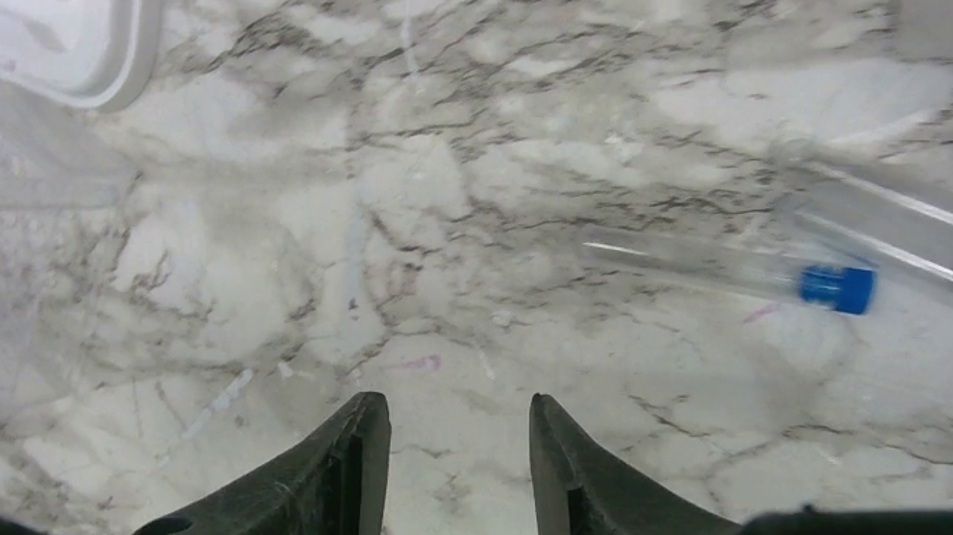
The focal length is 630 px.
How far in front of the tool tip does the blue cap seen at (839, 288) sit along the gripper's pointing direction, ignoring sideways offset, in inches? ~1.5 in
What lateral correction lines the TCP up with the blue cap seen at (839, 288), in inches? right: 4.1 in
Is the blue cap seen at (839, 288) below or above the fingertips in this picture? above
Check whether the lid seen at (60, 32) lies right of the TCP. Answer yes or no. no
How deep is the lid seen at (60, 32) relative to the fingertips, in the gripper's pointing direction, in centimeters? ~17.4 cm
